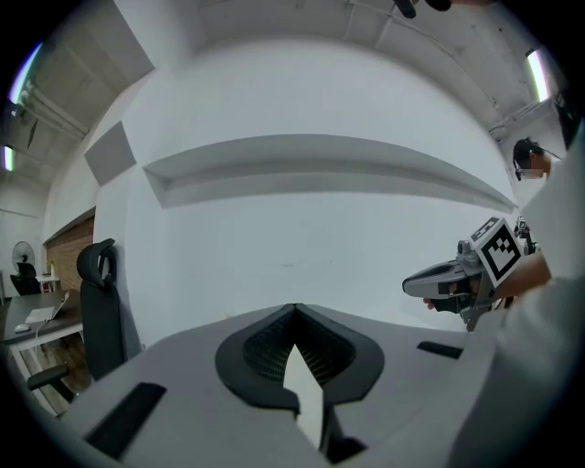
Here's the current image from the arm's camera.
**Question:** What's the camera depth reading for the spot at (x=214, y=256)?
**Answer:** 50.7 centimeters

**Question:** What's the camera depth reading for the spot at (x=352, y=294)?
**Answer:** 52.2 centimeters

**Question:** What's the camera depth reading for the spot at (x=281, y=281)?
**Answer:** 51.3 centimeters

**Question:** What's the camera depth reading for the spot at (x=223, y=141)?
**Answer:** 38.7 centimeters

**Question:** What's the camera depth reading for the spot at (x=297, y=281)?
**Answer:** 51.7 centimeters

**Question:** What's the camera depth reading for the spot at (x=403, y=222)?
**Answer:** 56.7 centimeters

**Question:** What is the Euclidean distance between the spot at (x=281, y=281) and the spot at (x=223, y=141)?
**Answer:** 55.0 centimeters

